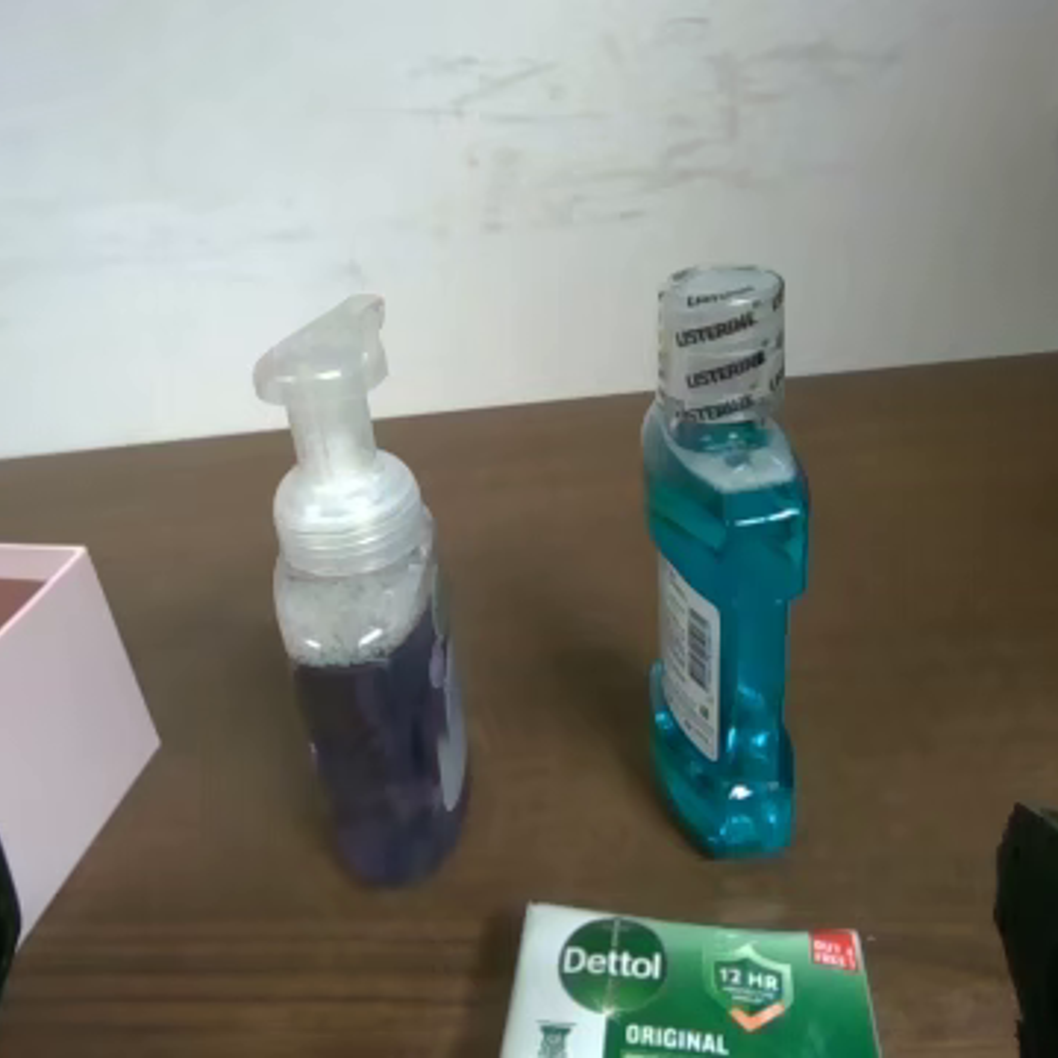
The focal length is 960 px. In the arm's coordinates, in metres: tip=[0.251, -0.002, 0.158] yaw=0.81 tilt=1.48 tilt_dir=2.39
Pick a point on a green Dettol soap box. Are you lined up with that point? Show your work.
Green Dettol soap box: pixel (639, 985)
Where the gripper would land if lowered straight down: below the picture
Gap right in the picture: about 0.025 m
Gap up in the picture: about 0.081 m
Picture right, in the arm's axes = (cos(yaw), sin(yaw)) = (cos(0.81), sin(0.81)) = (0.689, 0.724)
Picture up, in the arm's axes = (-sin(yaw), cos(yaw)) = (-0.724, 0.689)
Move = gap right * picture right + gap up * picture up = 0.025 * (0.689, 0.724) + 0.081 * (-0.724, 0.689) = (-0.041, 0.074) m
Goal = tip + move = (0.251, -0.002) + (-0.041, 0.074) = (0.210, 0.072) m
Distance to move = sqrt((-0.041)^2 + 0.074^2) = 0.085 m
Lined up (within 0.02 m)? 0.085 >= 0.02, so no
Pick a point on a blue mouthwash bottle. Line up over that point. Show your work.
Blue mouthwash bottle: pixel (730, 504)
Where the gripper would land if lowered straight down: below the picture
Gap right in the picture: about 0.058 m
Gap up in the picture: about 0.139 m
Picture right, in the arm's axes = (cos(yaw), sin(yaw)) = (cos(0.81), sin(0.81)) = (0.689, 0.724)
Picture up, in the arm's axes = (-sin(yaw), cos(yaw)) = (-0.724, 0.689)
Move = gap right * picture right + gap up * picture up = 0.058 * (0.689, 0.724) + 0.139 * (-0.724, 0.689) = (-0.061, 0.138) m
Goal = tip + move = (0.251, -0.002) + (-0.061, 0.138) = (0.190, 0.136) m
Distance to move = sqrt((-0.061)^2 + 0.138^2) = 0.151 m
Lined up before moving (within 0.02 m)? 0.151 >= 0.02, so no
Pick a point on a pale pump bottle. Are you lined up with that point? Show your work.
Pale pump bottle: pixel (357, 568)
Where the gripper would land if lowered straight down: below the picture
Gap right in the picture: about -0.037 m
Gap up in the picture: about 0.147 m
Picture right, in the arm's axes = (cos(yaw), sin(yaw)) = (cos(0.81), sin(0.81)) = (0.689, 0.724)
Picture up, in the arm's axes = (-sin(yaw), cos(yaw)) = (-0.724, 0.689)
Move = gap right * picture right + gap up * picture up = -0.037 * (0.689, 0.724) + 0.147 * (-0.724, 0.689) = (-0.132, 0.074) m
Goal = tip + move = (0.251, -0.002) + (-0.132, 0.074) = (0.119, 0.072) m
Distance to move = sqrt((-0.132)^2 + 0.074^2) = 0.151 m
Lined up (within 0.02 m)? 0.151 >= 0.02, so no
